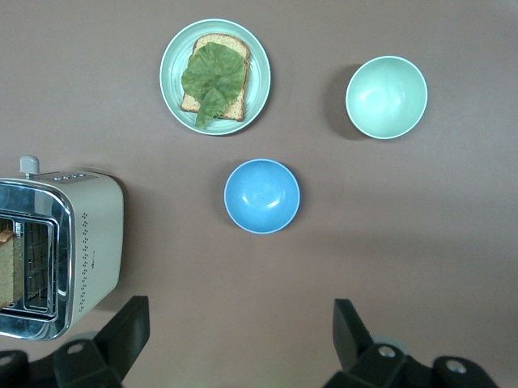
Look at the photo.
In the left-right direction, how far is the blue bowl seen at 261,187 from the fingers, in cm? Tell me briefly.
Probably 1.0 cm to the right.

I'm the arm. In my wrist camera, how far is the blue bowl seen at 261,187 above or below where I'm pointing, in cm? Tell me briefly.
Just 4.2 cm up.

If we only count the gripper's forward direction, how far is the blue bowl seen at 261,187 from the fingertips, in cm? Tell me briefly.
That'd be 44.3 cm.

